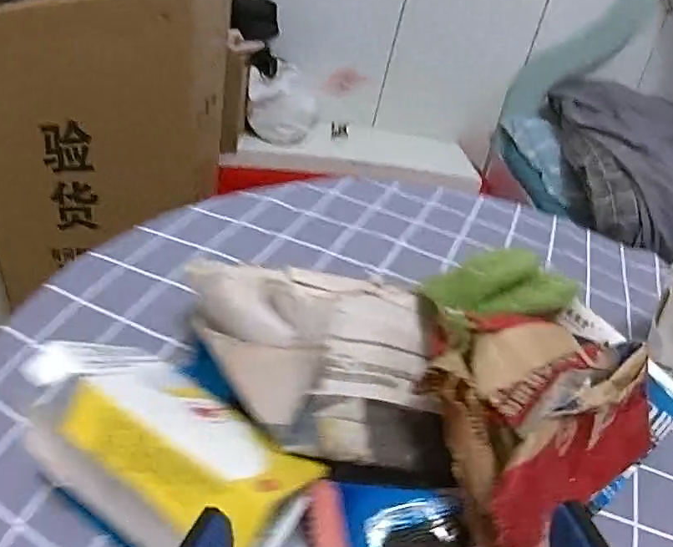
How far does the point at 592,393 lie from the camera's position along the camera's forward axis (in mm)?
166

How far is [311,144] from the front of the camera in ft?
4.442

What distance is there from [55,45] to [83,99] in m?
0.115

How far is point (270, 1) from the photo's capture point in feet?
4.089

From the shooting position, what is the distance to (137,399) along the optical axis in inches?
5.74

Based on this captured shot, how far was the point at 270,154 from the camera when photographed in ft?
4.161

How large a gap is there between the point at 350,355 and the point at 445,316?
44mm

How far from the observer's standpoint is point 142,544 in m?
0.140

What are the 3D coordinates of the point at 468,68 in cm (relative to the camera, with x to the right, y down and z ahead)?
(37.8, -63.8, 144.2)

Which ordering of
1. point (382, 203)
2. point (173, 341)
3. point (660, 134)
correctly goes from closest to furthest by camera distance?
point (173, 341) → point (382, 203) → point (660, 134)

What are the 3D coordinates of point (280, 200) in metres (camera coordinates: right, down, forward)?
(-0.041, -0.054, 0.373)

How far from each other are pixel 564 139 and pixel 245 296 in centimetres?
133.4

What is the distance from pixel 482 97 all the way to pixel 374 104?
0.330 metres

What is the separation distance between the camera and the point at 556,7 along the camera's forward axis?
1305mm

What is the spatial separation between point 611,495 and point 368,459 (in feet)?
0.386

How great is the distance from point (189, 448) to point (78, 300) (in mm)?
163

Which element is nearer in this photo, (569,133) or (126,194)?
(126,194)

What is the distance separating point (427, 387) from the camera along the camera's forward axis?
0.556 feet

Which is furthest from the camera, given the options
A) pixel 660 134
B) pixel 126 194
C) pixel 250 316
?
pixel 660 134

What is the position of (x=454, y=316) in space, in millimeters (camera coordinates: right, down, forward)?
(50, 17, 214)

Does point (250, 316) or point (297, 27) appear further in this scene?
point (297, 27)

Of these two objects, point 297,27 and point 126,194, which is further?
point 297,27

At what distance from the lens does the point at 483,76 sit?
57.22 inches
